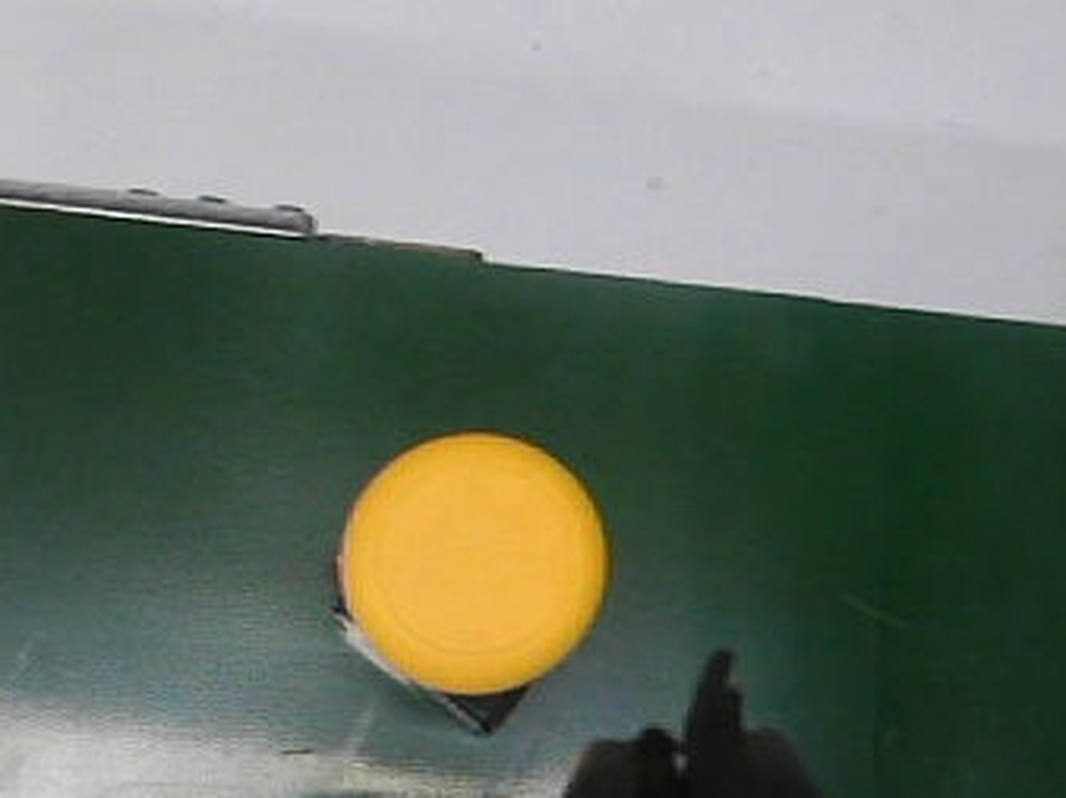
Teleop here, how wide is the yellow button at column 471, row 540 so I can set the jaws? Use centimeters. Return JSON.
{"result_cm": 3.4}
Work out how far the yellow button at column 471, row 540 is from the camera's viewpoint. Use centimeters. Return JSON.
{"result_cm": 20.2}
